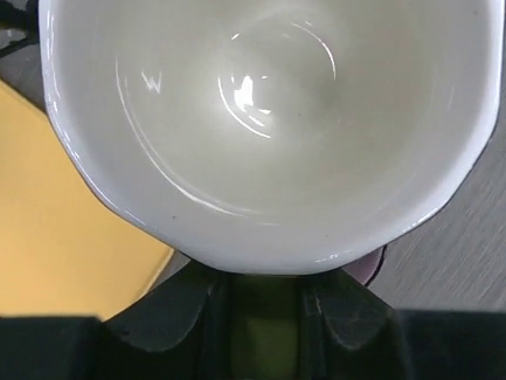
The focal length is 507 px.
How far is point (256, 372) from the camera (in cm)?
10.6
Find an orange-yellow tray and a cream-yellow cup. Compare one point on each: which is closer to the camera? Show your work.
Orange-yellow tray: pixel (10, 217), depth ≈ 45.0 cm
Cream-yellow cup: pixel (268, 65), depth ≈ 10.7 cm
Compare the depths: 10.7 < 45.0
Answer: cream-yellow cup
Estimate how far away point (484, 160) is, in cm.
37.9
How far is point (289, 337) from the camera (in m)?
0.104
